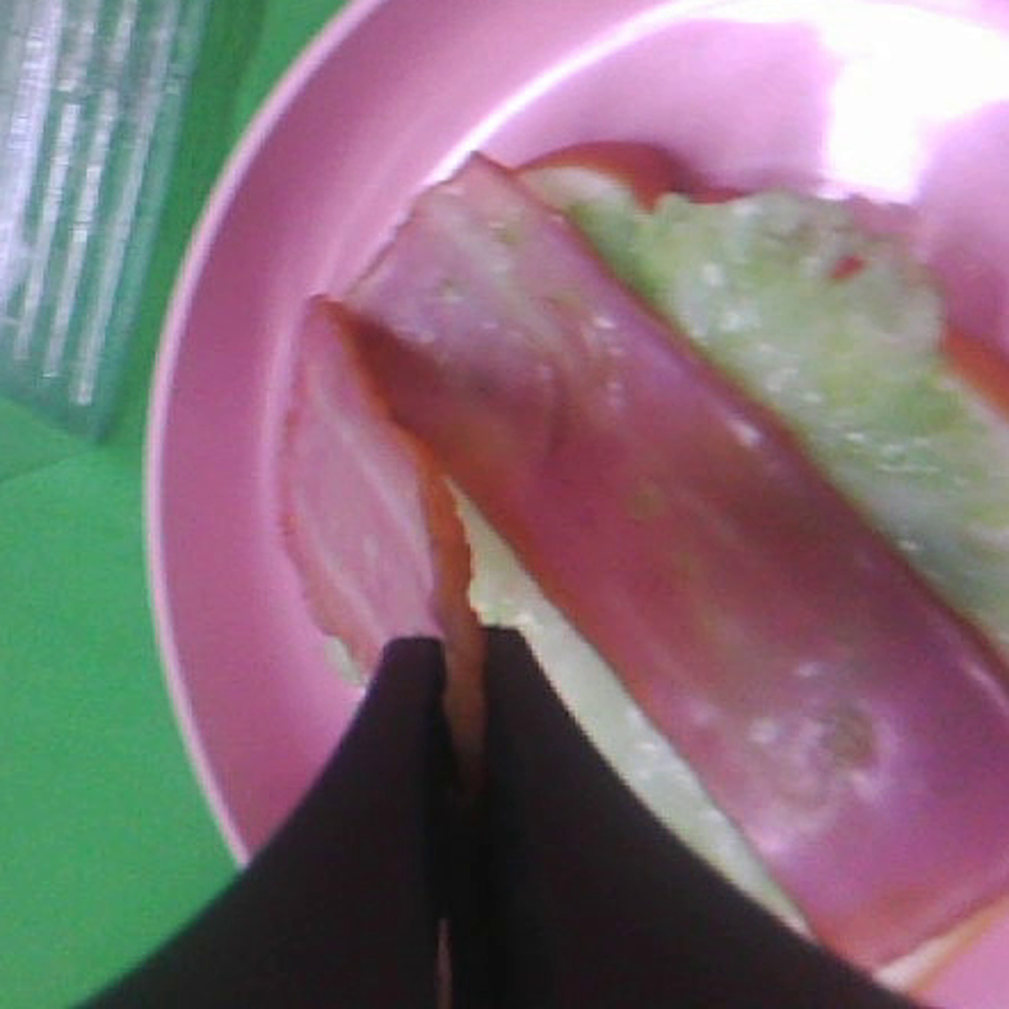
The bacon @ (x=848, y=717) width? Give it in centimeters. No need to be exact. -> 4 centimeters.
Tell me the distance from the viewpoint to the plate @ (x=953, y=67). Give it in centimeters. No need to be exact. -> 16 centimeters.
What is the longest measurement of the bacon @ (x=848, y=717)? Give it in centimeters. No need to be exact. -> 12 centimeters.
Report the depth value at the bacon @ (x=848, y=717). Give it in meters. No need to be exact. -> 0.15 meters.
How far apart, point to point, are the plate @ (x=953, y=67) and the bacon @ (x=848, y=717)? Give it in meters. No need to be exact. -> 0.09 meters.
